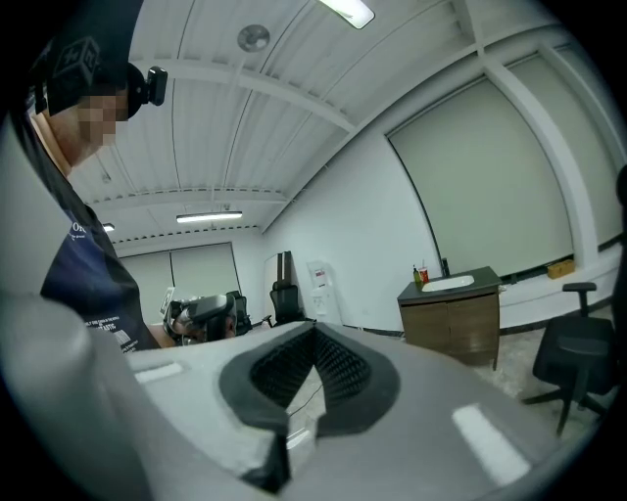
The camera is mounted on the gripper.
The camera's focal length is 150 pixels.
Is the spot at pixel (304, 262) less than 7 m from the camera? (yes/no)
Yes
Give the depth of the spot at pixel (183, 263) relative to the camera. Tell me briefly.
About 2.97 m from the camera.
Report the depth value at the spot at pixel (280, 214). Tell me briefly.
Looks like 3.45 m.
The spot at pixel (265, 177) or the spot at pixel (306, 115), farther from camera? Tell me briefly.
The spot at pixel (265, 177) is deeper.
Quick one: the spot at pixel (252, 231) nearer the lens than the spot at pixel (283, 220)? (yes/no)
No
Give an estimate of the distance between the spot at pixel (280, 214) and the spot at pixel (265, 177). Tell me briefly.
My estimate is 1.25 m.
